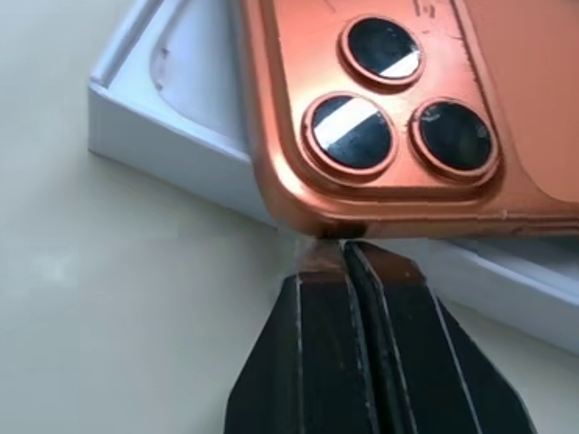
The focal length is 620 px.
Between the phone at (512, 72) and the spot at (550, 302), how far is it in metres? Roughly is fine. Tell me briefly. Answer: Roughly 0.04m in a straight line.
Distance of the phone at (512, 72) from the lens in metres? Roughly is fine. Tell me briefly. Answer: Around 0.11m.
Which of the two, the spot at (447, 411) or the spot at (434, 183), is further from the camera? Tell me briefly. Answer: Farther: the spot at (434, 183)
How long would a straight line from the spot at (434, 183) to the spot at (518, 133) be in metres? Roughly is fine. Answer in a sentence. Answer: It's about 0.02m.
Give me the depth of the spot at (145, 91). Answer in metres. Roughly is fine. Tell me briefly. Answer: Depth: 0.11m.
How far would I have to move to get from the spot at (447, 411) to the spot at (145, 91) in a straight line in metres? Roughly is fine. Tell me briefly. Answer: Straight line: 0.08m.
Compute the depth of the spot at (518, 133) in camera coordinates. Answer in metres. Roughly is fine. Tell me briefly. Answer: Around 0.11m.
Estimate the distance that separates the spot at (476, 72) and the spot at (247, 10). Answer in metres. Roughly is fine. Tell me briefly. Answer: 0.04m or so.
